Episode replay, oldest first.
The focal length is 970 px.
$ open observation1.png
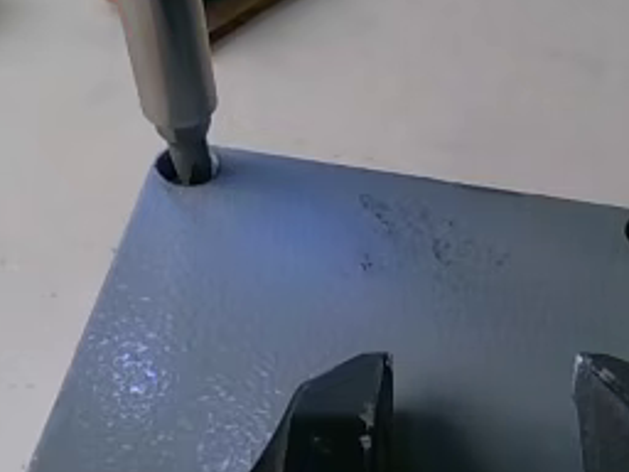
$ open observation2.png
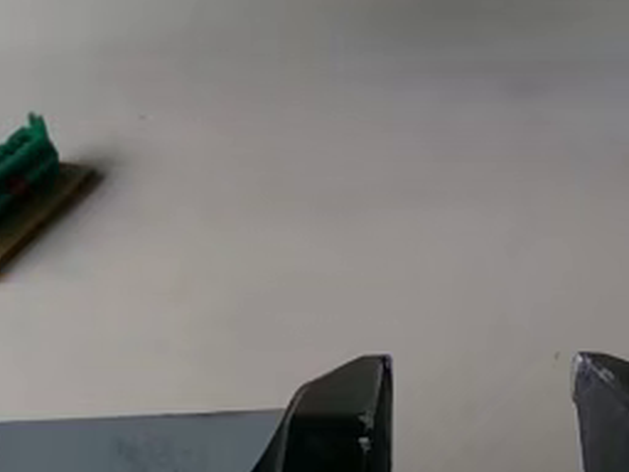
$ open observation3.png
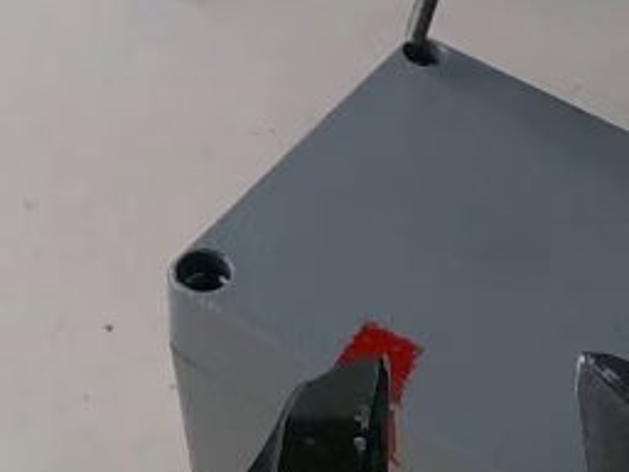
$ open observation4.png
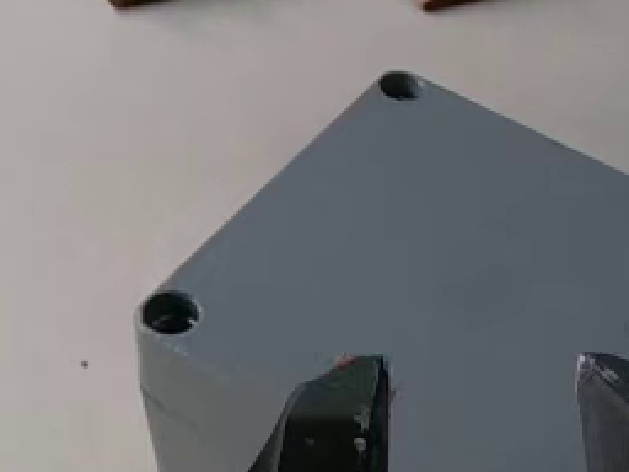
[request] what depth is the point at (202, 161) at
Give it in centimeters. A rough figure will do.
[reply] 24 cm
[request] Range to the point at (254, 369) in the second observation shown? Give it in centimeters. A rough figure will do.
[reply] 24 cm
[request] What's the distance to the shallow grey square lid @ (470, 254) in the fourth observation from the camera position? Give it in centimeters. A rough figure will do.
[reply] 15 cm
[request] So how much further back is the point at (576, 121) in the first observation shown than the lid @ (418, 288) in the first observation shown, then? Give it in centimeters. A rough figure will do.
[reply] 11 cm
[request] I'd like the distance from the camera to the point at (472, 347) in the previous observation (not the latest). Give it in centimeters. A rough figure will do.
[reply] 13 cm
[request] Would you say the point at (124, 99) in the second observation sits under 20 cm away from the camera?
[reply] no
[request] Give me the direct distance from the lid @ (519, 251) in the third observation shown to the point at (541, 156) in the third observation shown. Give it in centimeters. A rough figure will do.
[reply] 2 cm
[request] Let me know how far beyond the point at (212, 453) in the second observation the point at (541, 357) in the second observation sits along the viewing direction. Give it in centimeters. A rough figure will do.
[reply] 9 cm
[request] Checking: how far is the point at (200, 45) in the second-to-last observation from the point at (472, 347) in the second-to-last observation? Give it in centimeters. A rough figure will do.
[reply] 15 cm
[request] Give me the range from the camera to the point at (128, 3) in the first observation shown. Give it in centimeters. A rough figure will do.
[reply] 11 cm
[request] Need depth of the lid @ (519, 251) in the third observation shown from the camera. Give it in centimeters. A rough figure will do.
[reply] 14 cm
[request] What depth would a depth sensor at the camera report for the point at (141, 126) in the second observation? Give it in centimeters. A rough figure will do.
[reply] 31 cm
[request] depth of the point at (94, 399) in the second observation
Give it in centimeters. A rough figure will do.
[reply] 24 cm
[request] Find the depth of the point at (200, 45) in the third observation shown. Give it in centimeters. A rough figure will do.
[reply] 26 cm
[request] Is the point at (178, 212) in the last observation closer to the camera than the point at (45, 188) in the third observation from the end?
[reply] yes
